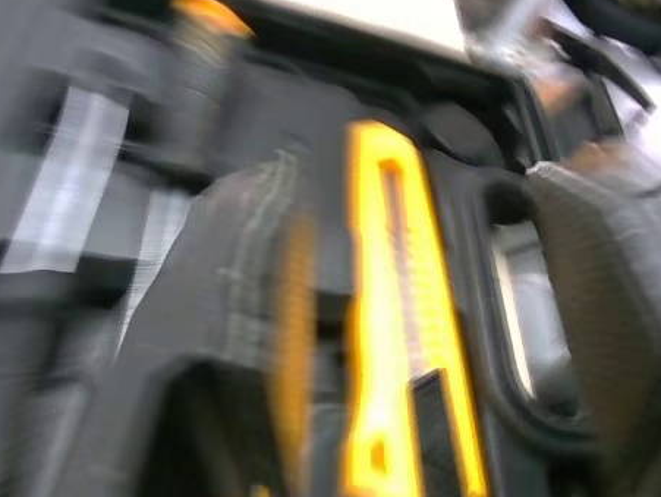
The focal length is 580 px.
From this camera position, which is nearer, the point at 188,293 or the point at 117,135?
the point at 188,293

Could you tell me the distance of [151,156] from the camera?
17.8 cm

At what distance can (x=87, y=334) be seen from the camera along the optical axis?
139 millimetres

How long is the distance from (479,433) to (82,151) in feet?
0.448

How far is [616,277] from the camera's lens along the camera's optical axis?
0.214ft

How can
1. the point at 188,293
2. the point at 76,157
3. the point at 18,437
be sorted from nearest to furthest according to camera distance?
the point at 188,293 → the point at 18,437 → the point at 76,157

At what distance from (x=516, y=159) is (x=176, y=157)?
0.149 m

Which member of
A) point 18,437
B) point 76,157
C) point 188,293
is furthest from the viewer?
point 76,157

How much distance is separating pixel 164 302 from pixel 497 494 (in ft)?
0.382

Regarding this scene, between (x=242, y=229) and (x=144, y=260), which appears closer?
(x=242, y=229)

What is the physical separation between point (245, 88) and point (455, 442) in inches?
5.58

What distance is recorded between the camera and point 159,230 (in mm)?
162

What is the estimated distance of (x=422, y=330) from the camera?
166mm

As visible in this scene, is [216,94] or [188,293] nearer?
[188,293]

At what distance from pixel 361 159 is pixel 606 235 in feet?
0.467

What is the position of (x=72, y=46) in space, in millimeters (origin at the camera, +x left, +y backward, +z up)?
(85, -195, 67)

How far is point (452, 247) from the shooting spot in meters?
0.196

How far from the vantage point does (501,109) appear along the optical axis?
0.273 m

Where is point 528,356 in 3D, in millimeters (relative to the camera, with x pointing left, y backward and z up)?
(-63, -178, -34)

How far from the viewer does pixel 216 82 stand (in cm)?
20.8

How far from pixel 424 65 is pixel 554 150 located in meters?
0.073

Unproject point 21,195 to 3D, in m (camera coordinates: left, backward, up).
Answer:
(0.078, -0.151, 0.014)

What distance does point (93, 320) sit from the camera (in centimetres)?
14.2
